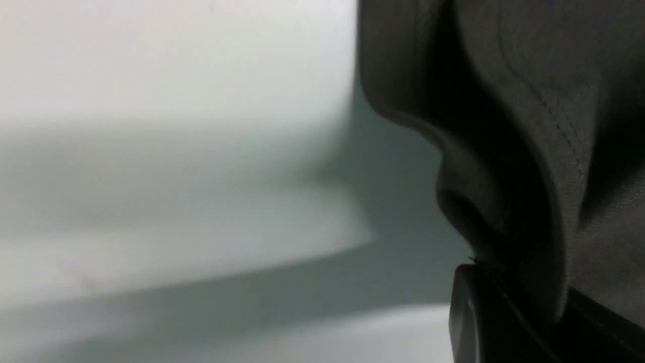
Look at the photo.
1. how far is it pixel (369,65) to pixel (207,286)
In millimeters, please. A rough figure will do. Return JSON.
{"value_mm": 86}
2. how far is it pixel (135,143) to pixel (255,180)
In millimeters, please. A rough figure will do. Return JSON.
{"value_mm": 35}
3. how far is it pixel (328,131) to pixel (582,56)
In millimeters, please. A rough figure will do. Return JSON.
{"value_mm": 86}
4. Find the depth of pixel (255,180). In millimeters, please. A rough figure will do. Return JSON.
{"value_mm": 140}
